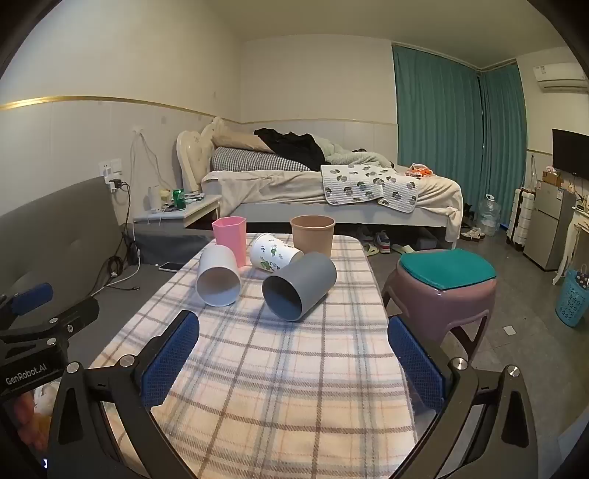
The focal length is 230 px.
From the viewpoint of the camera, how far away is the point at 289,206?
4.970 ft

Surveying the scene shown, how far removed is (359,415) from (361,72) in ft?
11.014

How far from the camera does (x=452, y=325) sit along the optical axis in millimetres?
414

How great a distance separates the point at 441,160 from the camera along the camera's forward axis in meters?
2.594

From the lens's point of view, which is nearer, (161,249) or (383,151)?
(161,249)

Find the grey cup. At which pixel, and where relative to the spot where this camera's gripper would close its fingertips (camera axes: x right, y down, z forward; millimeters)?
(299,285), offset (5, 11, 155)

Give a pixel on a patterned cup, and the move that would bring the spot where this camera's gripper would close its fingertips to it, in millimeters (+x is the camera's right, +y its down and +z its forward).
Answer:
[274, 252], offset (-37, -28, 271)

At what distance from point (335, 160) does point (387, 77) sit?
1851mm

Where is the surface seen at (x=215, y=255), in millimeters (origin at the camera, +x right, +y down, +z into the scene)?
(-127, 12, 350)

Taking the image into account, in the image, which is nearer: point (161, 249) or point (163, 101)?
point (161, 249)

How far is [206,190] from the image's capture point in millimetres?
1565

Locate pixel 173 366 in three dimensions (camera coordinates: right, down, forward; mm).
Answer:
(-50, 49, 75)

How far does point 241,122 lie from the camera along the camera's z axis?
268.0 centimetres

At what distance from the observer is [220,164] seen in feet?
5.460

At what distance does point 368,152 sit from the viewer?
1724 millimetres

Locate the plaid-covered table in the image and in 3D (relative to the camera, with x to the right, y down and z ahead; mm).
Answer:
(265, 387), at (-31, 147, 207)

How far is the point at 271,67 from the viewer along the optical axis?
7.701ft

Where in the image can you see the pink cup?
[229,233]

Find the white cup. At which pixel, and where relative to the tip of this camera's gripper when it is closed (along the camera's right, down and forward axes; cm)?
[218,276], offset (-12.7, 1.0, 23.0)

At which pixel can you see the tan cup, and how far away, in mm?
(312, 232), 414 mm

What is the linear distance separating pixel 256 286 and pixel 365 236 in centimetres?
149.3

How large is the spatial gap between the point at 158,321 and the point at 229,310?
0.384 feet

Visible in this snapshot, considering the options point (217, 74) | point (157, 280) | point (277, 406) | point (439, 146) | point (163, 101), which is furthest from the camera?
point (439, 146)
